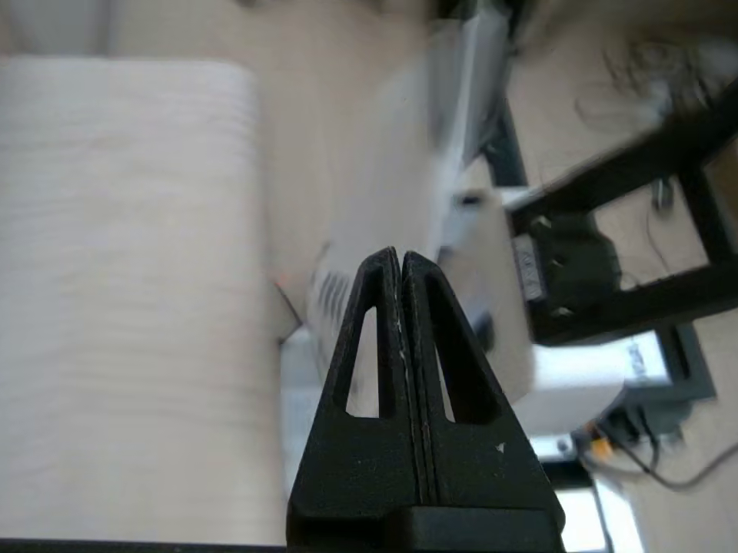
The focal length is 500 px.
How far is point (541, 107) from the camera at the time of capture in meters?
1.52

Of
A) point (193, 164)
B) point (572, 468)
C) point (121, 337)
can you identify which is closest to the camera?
point (121, 337)

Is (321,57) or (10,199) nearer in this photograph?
(10,199)

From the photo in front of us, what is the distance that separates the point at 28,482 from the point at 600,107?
1689 mm

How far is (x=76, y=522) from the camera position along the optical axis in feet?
0.90

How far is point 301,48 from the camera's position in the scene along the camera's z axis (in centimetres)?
145.7

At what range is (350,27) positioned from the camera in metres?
1.53

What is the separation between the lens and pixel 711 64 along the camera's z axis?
5.611 feet

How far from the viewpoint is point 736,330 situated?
1.32 metres

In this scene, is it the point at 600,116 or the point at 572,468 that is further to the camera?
the point at 600,116

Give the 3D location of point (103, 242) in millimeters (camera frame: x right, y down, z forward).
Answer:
(-188, -24, 350)

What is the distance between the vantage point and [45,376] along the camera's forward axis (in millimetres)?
307

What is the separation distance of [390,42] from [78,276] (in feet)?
4.67

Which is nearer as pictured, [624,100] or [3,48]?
[3,48]

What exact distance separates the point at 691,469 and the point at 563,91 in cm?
110.3

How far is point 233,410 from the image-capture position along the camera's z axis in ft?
1.06

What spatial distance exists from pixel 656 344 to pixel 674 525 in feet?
2.69

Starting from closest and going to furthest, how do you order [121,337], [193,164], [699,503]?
1. [121,337]
2. [193,164]
3. [699,503]

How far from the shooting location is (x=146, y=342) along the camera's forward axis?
0.33 m

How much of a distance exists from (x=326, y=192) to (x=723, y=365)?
1088 millimetres

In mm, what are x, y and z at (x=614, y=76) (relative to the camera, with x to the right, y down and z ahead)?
(783, -638, 1619)

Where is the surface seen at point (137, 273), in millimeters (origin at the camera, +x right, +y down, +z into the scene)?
(-161, -2, 345)

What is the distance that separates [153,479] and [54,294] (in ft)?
0.46
